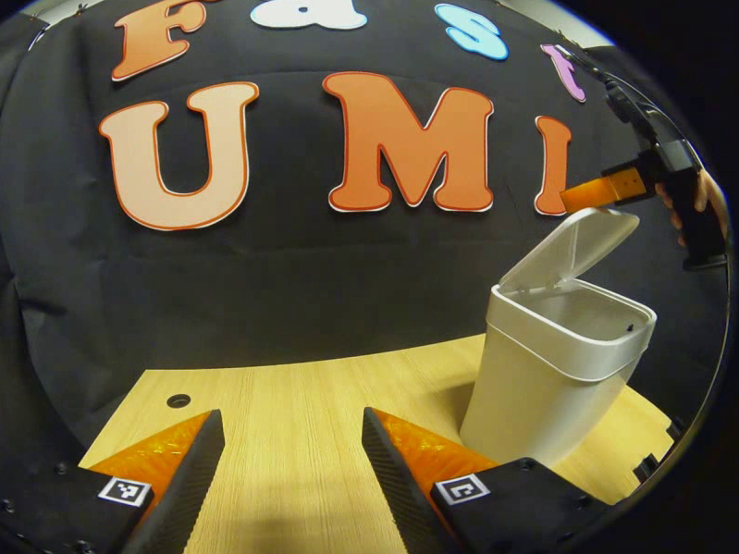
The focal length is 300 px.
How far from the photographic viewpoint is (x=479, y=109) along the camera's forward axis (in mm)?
244

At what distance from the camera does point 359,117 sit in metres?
0.218

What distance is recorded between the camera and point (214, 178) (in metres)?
0.201

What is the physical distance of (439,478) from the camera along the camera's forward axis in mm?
75

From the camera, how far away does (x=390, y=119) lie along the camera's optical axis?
0.226 meters

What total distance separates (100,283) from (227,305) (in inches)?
5.31

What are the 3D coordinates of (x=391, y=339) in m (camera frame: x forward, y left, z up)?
(0.331, -0.027, -0.080)

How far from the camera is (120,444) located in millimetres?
141

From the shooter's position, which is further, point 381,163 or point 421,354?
point 421,354

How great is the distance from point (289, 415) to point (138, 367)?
18.7 cm

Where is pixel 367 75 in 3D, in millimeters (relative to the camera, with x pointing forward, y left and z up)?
(203, -14, 198)

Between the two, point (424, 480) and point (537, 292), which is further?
point (537, 292)

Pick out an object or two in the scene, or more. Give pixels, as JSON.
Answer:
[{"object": "white garbage bin", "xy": [555, 379]}, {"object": "raised lid", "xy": [572, 246]}]

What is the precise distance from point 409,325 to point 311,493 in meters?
0.220

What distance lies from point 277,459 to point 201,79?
359 millimetres

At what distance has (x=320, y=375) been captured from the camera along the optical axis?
0.971 feet

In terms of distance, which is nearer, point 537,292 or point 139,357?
point 537,292

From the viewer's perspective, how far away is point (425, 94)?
22.6cm
